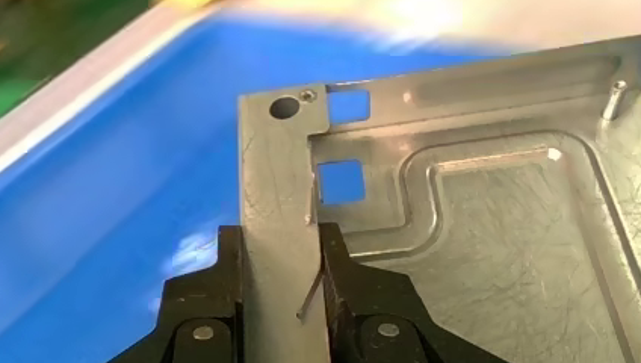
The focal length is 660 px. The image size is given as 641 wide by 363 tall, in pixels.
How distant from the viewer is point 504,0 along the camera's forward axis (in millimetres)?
492

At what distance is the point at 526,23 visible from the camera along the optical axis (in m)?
0.471

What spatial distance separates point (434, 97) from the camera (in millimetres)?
205

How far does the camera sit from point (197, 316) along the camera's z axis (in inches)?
4.93
